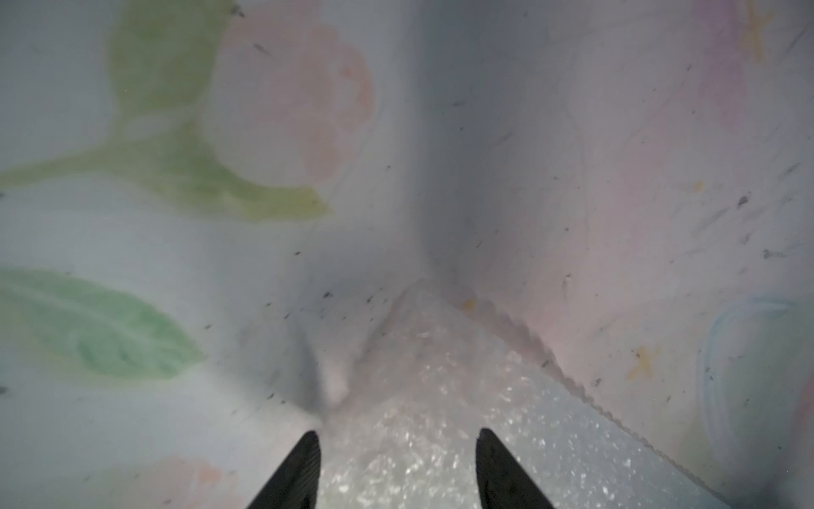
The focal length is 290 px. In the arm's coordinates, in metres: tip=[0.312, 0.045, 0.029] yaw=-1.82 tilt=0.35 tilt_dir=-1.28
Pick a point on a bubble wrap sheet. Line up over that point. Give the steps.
Bubble wrap sheet: at (439, 382)
Going straight down, the gripper lands at: (388, 400)
Gap right in the image ≈ 0.021 m
Gap up in the image ≈ 0.003 m
Image right, in the arm's axes = (cos(yaw), sin(yaw)) = (cos(-1.82), sin(-1.82)) = (-0.247, -0.969)
Image up, in the arm's axes = (-sin(yaw), cos(yaw)) = (0.969, -0.247)
Move = gap right × image right + gap up × image up = 0.021 × (-0.247, -0.969) + 0.003 × (0.969, -0.247) = (-0.002, -0.021) m
Goal = tip + move = (0.312, 0.045) + (-0.002, -0.021) = (0.310, 0.024) m
Length of the move = √((-0.002)² + (-0.021)²) = 0.021 m
Lined up already (within 0.02 m)? 0.021 ≥ 0.02, so no
